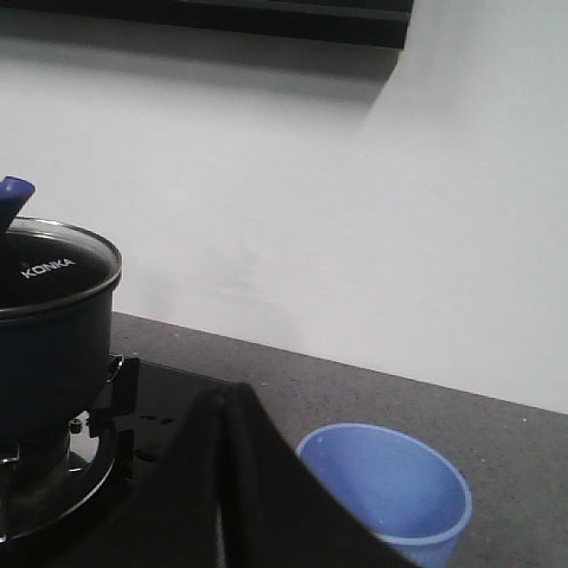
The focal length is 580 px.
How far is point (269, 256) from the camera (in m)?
0.594
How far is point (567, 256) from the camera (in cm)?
51.4
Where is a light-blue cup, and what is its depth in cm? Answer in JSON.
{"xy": [388, 478], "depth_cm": 31.6}
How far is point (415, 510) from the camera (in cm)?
30.5
